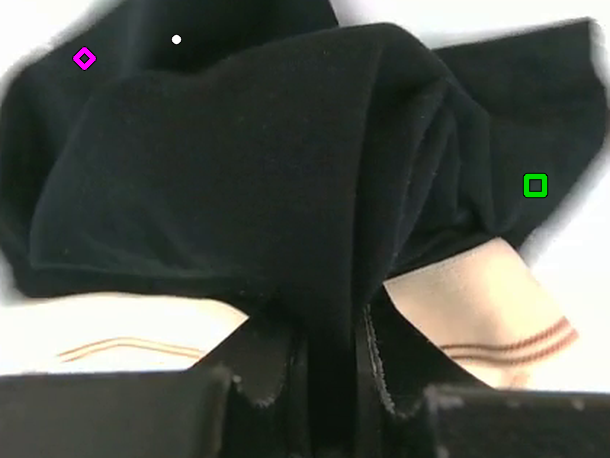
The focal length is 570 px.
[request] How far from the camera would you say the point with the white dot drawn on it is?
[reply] In this image, the depth of the point with the white dot drawn on it is roughly 14.1 centimeters.
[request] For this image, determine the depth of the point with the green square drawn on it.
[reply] Along the camera's viewing axis, the point with the green square drawn on it is 14.9 centimeters out.
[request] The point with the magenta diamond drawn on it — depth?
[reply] The camera is separated from the point with the magenta diamond drawn on it by 15.6 centimeters.
